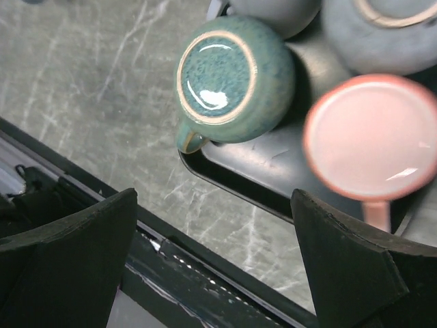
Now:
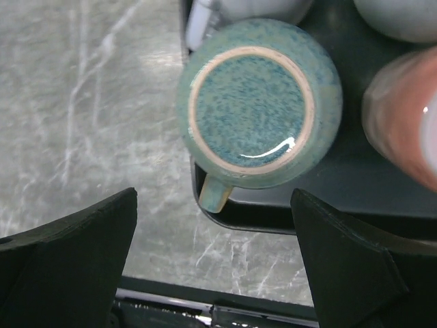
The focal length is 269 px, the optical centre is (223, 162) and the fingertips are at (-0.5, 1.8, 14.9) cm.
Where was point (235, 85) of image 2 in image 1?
[213, 56]
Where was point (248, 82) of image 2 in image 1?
[222, 57]
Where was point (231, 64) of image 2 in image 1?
[214, 40]
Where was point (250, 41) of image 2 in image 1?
[230, 29]
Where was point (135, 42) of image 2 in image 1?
[180, 12]
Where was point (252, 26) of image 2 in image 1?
[237, 20]
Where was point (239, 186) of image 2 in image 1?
[198, 132]
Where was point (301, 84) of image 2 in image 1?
[251, 68]
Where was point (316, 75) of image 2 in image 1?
[263, 66]
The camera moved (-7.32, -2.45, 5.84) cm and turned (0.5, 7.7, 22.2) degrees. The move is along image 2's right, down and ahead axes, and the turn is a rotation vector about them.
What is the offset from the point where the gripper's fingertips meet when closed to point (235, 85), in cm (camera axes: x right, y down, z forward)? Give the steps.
Match in image 1: (213, 56)
Lens distortion: small
Corrected for the turn = (213, 56) rotated by (-0.5, -7.7, -22.2) degrees = (137, 75)
Parallax in x = 137 - 235 = -98 px
Pixels from centre = 137 - 223 = -86 px
Depth = (focal length * move right - pixels from centre * move ahead) / parallax = (269 * (-7.32) - (-86) * 5.84) / (-98) = (-1969.08 - (-502.24)) / (-98) = -1466.84 / (-98) = 15.0 cm
Right of the camera = (x - centre x) * depth / focal length = (235 - 223) * 15.0 / 269 = 0.7 cm
Down from the camera = (y - centre y) * depth / focal length = (85 - 162) * 15.0 / 269 = -4.3 cm
Offset = (right, down, depth) - fingertips = (0.7, -4.3, 15.0) - (-0.5, 1.8, 14.9) = (1.2, -6.1, 0.1) cm
Between the fingers? no
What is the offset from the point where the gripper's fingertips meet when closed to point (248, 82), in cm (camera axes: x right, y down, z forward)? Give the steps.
Match in image 1: (222, 57)
Lens distortion: small
Corrected for the turn = (222, 57) rotated by (-0.5, -7.7, -22.2) degrees = (147, 73)
Parallax in x = 147 - 248 = -101 px
Pixels from centre = 147 - 223 = -76 px
Depth = (focal length * move right - pixels from centre * move ahead) / parallax = (269 * (-7.32) - (-76) * 5.84) / (-101) = (-1969.08 - (-443.84)) / (-101) = -1525.24 / (-101) = 15.1 cm
Right of the camera = (x - centre x) * depth / focal length = (248 - 223) * 15.1 / 269 = 1.4 cm
Down from the camera = (y - centre y) * depth / focal length = (82 - 162) * 15.1 / 269 = -4.5 cm
Offset = (right, down, depth) - fingertips = (1.4, -4.5, 15.1) - (-0.5, 1.8, 14.9) = (1.9, -6.3, 0.2) cm
Between the fingers? no
